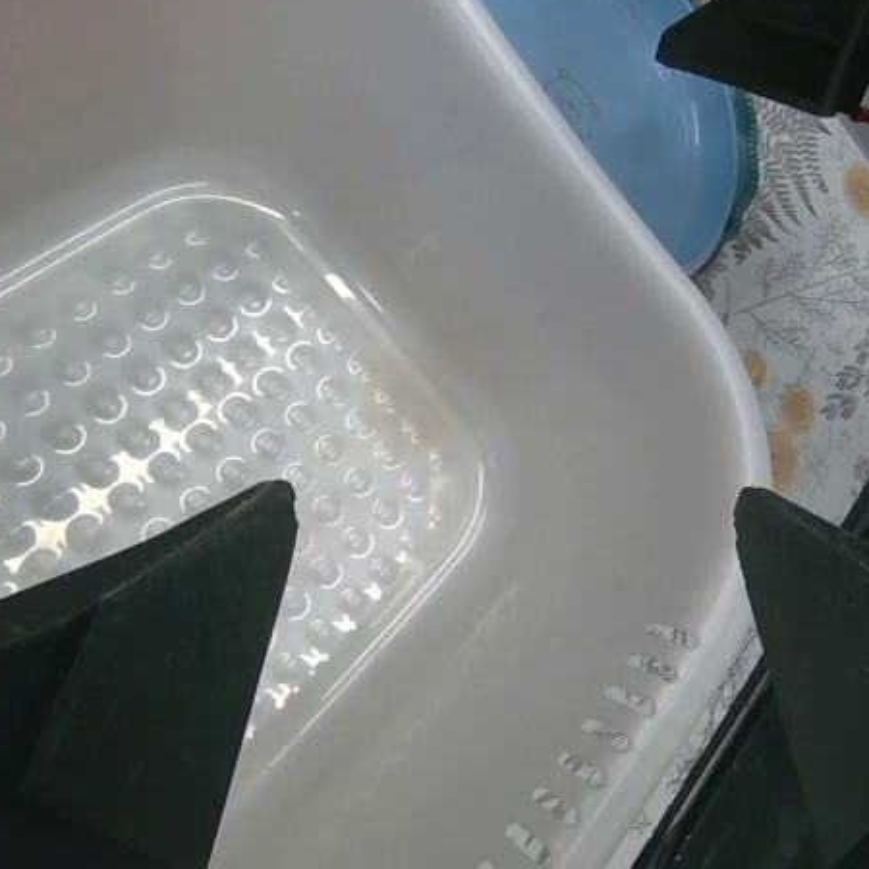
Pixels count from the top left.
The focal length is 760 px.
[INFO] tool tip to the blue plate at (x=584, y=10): 33.3 centimeters.
